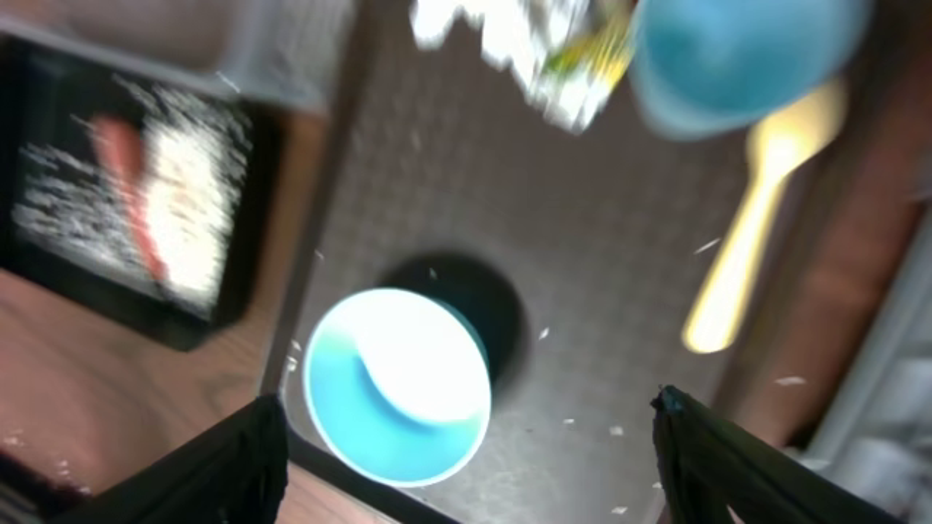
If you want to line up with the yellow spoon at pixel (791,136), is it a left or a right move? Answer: In this image, the yellow spoon at pixel (791,136) sits on the gripper's right.
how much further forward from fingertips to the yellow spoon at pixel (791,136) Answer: Along the tool axis, the yellow spoon at pixel (791,136) sits beyond the tool tip by 7.2 inches.
